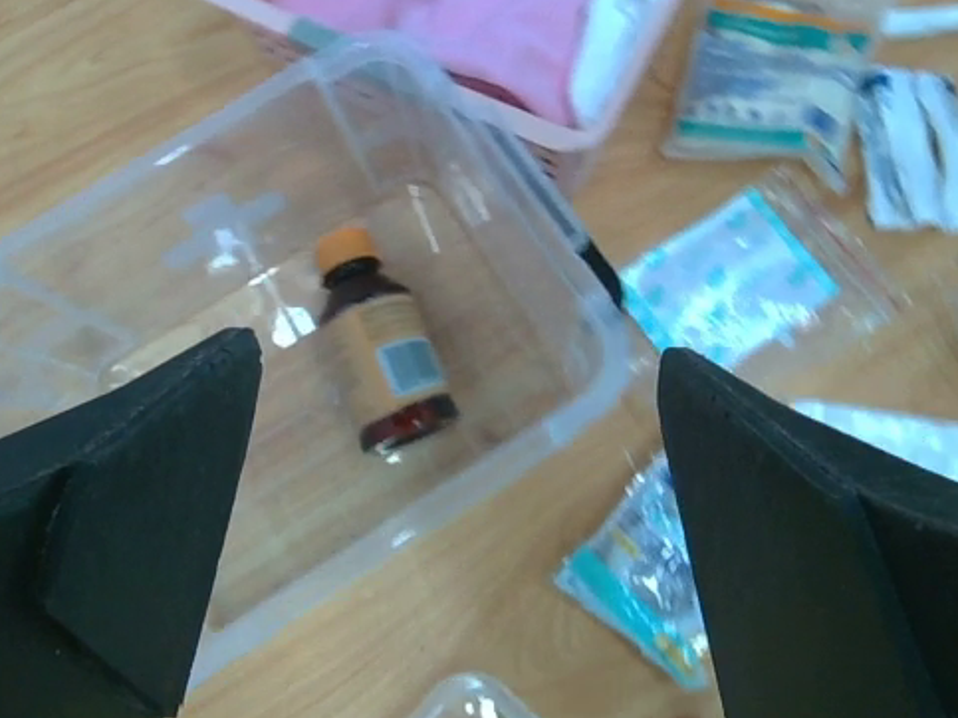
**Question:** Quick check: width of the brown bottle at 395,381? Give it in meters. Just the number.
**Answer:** 0.039

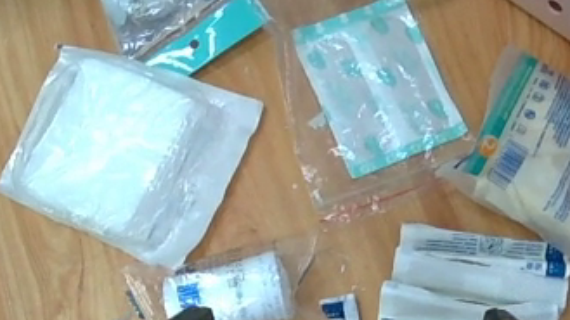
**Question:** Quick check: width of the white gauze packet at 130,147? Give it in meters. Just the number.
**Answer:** 0.104

